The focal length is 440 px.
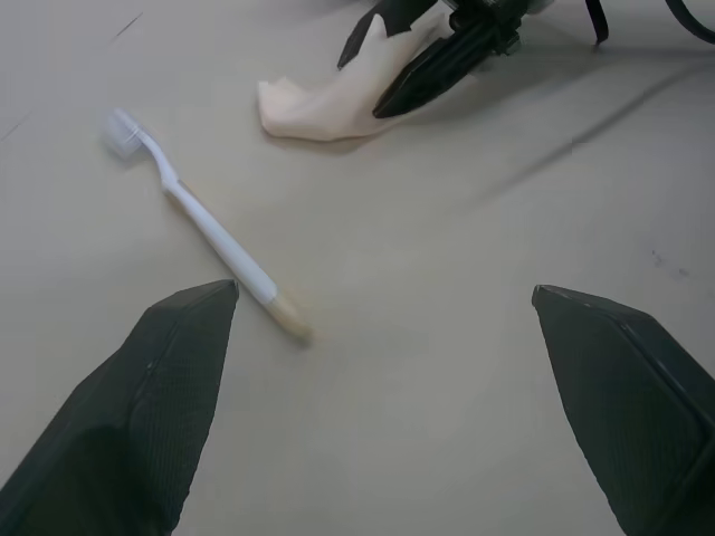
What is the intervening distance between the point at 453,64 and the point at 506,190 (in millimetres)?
80

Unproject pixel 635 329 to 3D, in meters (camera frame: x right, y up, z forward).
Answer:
(0.045, -0.010, 0.071)

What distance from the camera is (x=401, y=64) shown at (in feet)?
0.813

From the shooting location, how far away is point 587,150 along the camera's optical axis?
24.1 cm

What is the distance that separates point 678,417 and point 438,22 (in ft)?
0.820

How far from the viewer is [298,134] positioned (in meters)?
0.261

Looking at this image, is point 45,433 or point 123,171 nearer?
point 45,433

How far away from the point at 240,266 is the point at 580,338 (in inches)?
6.24

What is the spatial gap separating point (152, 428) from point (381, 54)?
0.237m

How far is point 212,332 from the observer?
87mm

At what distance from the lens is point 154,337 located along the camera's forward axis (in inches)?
2.67

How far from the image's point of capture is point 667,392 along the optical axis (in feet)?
0.202

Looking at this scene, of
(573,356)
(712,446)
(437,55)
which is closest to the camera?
(712,446)

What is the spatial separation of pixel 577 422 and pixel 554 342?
18 mm

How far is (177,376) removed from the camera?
68 millimetres

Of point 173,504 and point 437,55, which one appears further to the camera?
point 437,55

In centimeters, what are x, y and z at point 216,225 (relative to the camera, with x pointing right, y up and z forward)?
(-7.1, 2.3, 22.2)

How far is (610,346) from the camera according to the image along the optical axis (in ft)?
0.239

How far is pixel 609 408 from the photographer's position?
7.2 centimetres

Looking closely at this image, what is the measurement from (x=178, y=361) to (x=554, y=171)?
22.5 centimetres

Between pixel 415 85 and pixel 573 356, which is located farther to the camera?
pixel 415 85

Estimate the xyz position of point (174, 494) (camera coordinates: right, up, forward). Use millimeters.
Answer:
(-28, -35, 68)

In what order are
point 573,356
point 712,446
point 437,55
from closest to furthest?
point 712,446
point 573,356
point 437,55
